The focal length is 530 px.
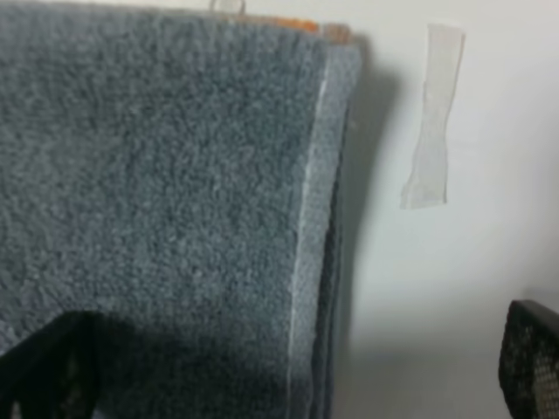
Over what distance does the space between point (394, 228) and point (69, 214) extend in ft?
0.23

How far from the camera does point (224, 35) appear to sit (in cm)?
9.5

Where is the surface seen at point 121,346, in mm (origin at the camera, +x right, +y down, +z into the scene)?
(-34, 29, 115)

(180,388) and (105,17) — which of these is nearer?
(105,17)

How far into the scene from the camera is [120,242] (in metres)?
0.11

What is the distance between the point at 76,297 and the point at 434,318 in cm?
8.2

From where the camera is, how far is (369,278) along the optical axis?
0.415ft

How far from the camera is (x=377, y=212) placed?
0.12 m

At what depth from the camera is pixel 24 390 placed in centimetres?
8.4

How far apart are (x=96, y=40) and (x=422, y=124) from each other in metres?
0.07

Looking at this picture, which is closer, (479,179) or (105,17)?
(105,17)

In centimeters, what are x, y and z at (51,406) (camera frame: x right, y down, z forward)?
(-4.0, 3.4, 9.3)

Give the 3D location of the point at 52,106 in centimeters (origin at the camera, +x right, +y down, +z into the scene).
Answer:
(-4.3, -1.9, 10.0)

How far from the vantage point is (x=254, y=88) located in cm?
9.8

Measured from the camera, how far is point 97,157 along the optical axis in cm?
10.4

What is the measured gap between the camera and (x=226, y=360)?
0.12 metres

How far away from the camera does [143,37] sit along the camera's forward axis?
0.312ft

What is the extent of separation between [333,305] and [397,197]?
0.094ft
